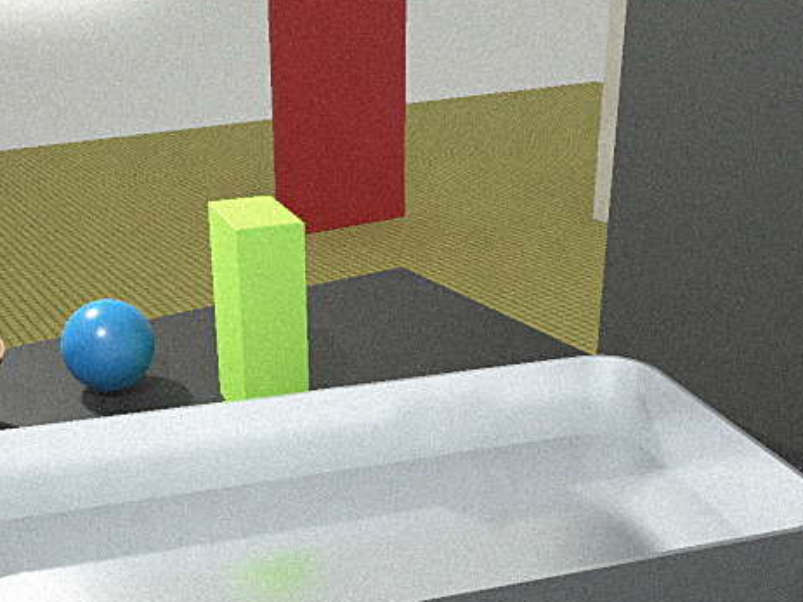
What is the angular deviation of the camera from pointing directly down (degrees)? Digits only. 70
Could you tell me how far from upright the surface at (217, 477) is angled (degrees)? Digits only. 1
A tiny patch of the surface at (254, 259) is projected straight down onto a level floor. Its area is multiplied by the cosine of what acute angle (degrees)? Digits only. 90
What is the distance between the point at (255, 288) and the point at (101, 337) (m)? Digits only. 0.114
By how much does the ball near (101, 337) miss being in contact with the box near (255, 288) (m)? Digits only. 0.041
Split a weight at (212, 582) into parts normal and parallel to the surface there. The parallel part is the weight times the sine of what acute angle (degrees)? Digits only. 0
